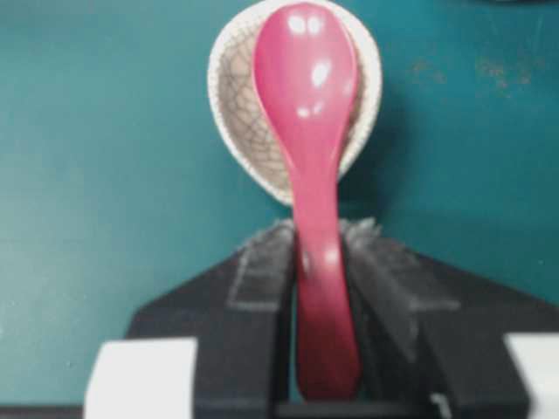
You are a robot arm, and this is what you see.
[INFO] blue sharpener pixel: Can't see any blue sharpener.
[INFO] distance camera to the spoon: 0.197 m.
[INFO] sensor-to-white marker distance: Not in view.
